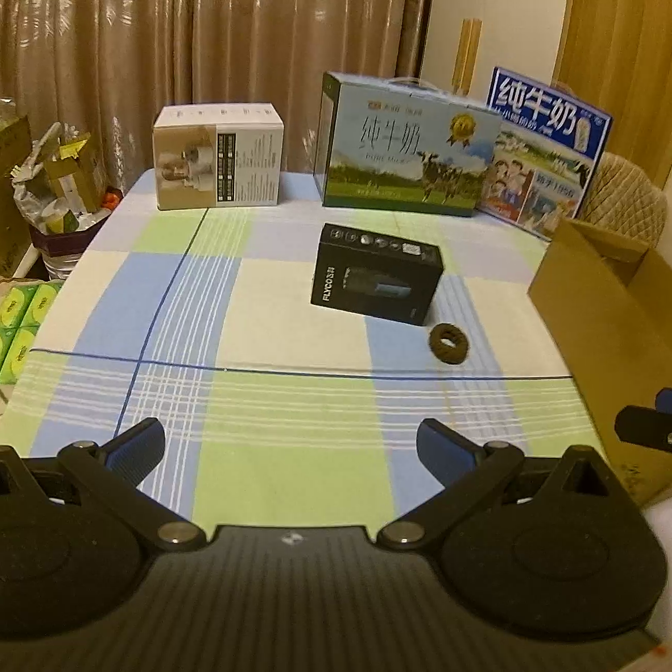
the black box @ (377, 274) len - 12.6 cm
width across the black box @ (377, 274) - 8.9 cm
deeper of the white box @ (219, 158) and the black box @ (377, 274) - the white box
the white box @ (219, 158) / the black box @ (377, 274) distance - 29.3 cm
